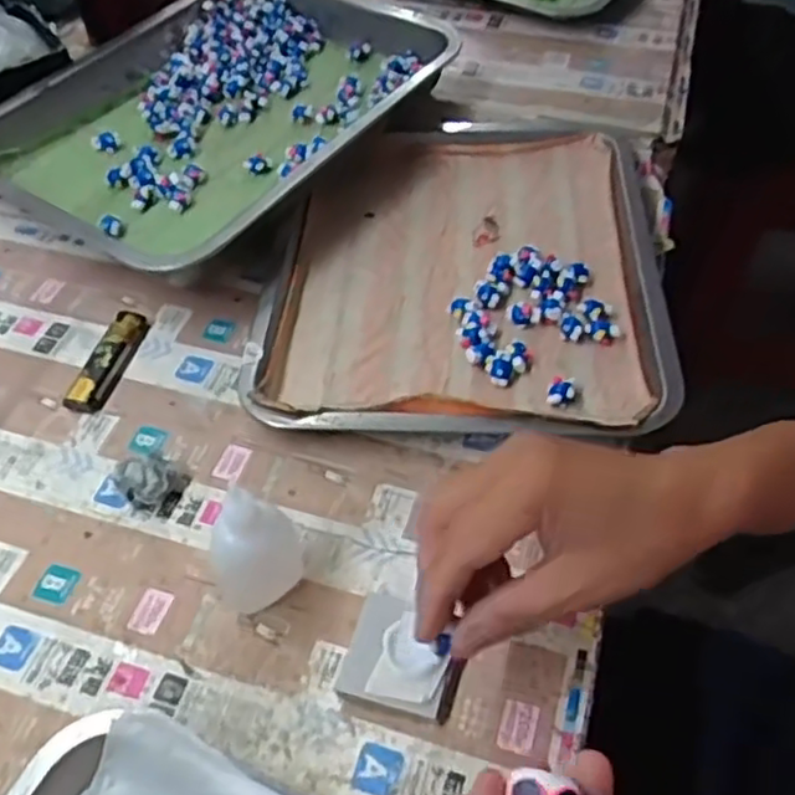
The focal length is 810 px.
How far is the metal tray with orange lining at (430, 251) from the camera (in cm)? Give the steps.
Endpoints: (237, 385), (683, 382)
Actual size ≈ 31.7 cm
Size in pixels = √((683 - 237)² + (385 - 382)²) = 446 px
Depth = focal length × actual size / size in pixels = 810 × 31.7 / 446 = 57.6 cm
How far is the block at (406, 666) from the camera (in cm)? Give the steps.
Endpoints: (349, 643), (461, 675)
Actual size ≈ 5.6 cm
Size in pixels = √((461 - 349)² + (675 - 643)²) = 116 px
Depth = focal length × actual size / size in pixels = 810 × 5.6 / 116 = 39.1 cm
